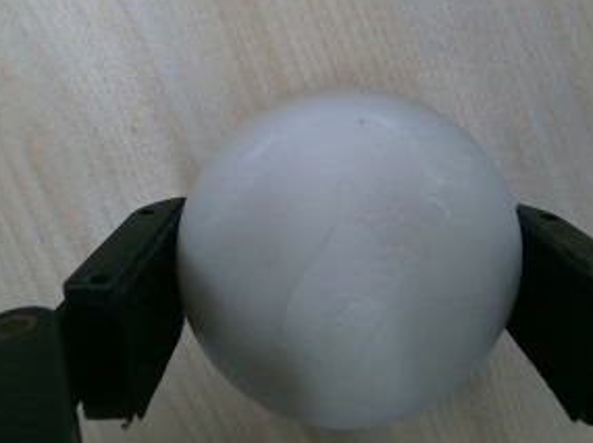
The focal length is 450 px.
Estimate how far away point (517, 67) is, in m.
0.110
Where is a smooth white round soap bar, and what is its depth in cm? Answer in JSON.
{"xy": [352, 244], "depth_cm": 7.3}
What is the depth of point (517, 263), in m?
0.079
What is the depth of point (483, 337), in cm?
7.7
